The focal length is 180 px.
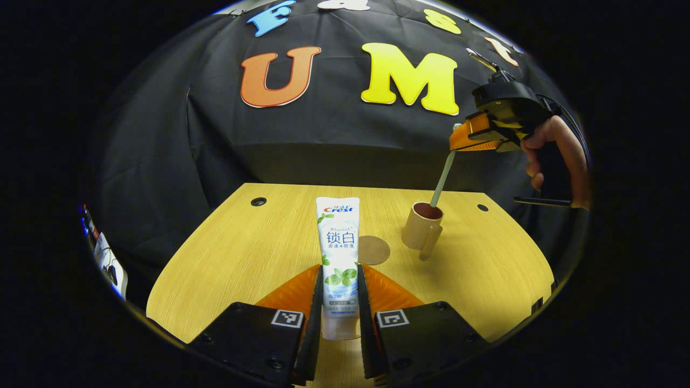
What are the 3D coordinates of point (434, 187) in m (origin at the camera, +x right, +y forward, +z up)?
(0.336, 0.573, 0.035)

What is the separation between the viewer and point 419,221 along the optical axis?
300 mm

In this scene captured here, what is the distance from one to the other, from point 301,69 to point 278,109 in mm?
181

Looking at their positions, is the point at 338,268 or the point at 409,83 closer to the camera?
the point at 338,268

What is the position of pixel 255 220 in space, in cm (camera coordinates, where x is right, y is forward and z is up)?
(-22.2, 38.4, -7.0)

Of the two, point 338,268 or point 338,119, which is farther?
point 338,119

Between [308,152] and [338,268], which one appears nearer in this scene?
[338,268]

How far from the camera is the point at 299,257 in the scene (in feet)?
0.983

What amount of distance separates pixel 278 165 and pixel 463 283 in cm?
63.2

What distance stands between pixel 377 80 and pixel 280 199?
52.5cm

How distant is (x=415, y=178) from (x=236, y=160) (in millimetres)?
644

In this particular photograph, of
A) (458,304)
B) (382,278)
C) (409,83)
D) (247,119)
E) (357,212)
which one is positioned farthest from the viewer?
(247,119)

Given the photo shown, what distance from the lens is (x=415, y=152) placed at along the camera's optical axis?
1.659ft

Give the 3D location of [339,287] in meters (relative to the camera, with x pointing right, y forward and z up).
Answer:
(-0.003, 0.113, -0.079)

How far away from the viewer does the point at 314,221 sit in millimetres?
401

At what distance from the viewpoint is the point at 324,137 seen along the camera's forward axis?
0.501 metres

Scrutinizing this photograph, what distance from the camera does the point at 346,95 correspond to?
0.451m

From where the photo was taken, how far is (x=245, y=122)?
1.515ft

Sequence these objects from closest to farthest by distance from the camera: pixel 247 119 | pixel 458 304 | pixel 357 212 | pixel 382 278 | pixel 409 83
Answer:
pixel 382 278, pixel 357 212, pixel 458 304, pixel 409 83, pixel 247 119

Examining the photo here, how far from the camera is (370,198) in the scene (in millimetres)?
507

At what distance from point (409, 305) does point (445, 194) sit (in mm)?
580

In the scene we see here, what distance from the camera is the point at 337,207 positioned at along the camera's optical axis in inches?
5.72

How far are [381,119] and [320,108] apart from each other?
19.8cm
